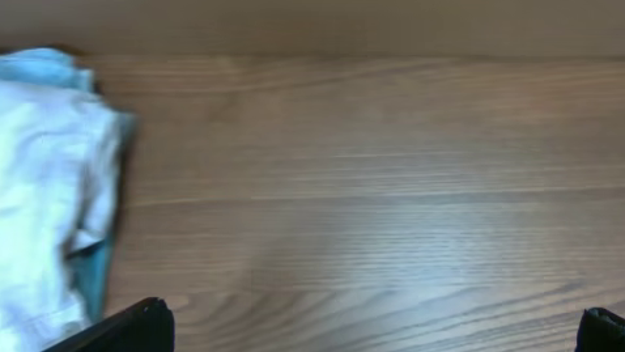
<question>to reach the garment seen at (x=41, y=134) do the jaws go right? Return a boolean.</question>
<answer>false</answer>
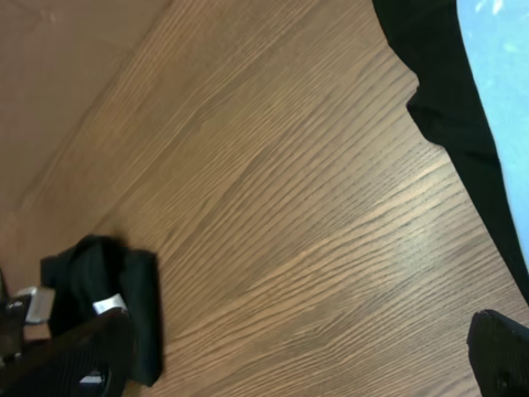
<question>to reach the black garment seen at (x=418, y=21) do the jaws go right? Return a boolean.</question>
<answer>true</answer>
